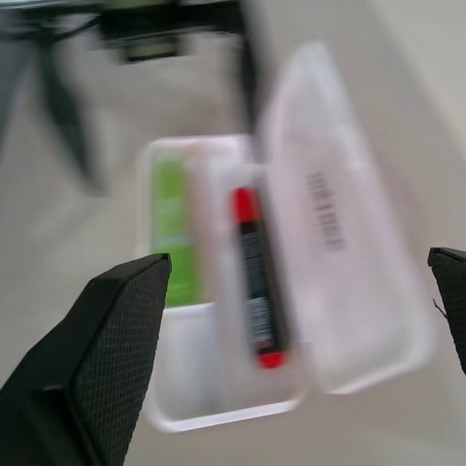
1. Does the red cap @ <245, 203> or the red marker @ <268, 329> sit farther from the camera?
The red cap.
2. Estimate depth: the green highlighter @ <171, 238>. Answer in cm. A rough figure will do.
26 centimetres.
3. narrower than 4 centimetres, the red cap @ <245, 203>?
Yep.
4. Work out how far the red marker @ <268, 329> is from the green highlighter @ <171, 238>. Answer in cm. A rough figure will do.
9 centimetres.
